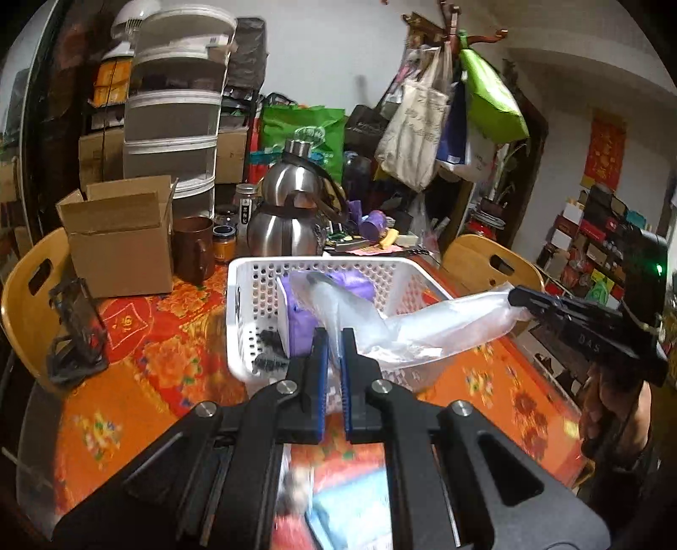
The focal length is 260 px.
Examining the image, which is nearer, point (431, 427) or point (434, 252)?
point (431, 427)

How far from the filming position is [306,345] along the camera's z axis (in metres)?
0.337

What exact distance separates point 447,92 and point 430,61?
15.9 centimetres

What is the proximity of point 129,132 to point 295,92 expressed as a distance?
105.2cm

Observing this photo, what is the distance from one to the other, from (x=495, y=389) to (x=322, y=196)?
1.595 ft

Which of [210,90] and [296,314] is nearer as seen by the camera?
[296,314]

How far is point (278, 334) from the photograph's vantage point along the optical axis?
394mm

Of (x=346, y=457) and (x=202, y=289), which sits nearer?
(x=346, y=457)

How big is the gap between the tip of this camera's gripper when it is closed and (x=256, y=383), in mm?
113

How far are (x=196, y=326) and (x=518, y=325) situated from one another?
88.3cm

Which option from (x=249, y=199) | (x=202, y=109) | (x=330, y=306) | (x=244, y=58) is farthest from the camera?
(x=244, y=58)

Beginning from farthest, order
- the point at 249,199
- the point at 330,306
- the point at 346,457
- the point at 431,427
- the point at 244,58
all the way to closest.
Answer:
1. the point at 244,58
2. the point at 249,199
3. the point at 346,457
4. the point at 330,306
5. the point at 431,427

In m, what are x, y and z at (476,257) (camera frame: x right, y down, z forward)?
(0.515, -0.039, 0.823)

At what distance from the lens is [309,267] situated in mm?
400

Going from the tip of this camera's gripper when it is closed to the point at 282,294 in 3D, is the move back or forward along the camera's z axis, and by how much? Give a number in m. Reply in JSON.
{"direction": "forward", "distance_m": 0.193}

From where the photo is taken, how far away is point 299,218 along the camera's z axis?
0.485 m

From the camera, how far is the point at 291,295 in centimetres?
31.4

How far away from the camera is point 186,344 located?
34.9 cm

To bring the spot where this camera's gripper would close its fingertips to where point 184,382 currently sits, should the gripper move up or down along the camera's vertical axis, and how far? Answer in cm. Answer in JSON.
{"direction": "down", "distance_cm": 12.2}

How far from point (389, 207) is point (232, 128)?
0.728m

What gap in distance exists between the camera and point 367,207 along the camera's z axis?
1.224 metres

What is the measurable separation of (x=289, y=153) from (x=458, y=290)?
0.540m

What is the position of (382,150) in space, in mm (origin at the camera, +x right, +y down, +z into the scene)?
(188, -427, 873)

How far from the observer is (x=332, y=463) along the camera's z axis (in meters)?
0.241

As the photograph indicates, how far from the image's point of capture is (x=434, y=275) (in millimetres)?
700

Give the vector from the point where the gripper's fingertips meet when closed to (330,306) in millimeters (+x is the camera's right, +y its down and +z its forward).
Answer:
(0, -13, 17)

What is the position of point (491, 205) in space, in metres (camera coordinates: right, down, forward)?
(1.399, -0.543, 1.927)
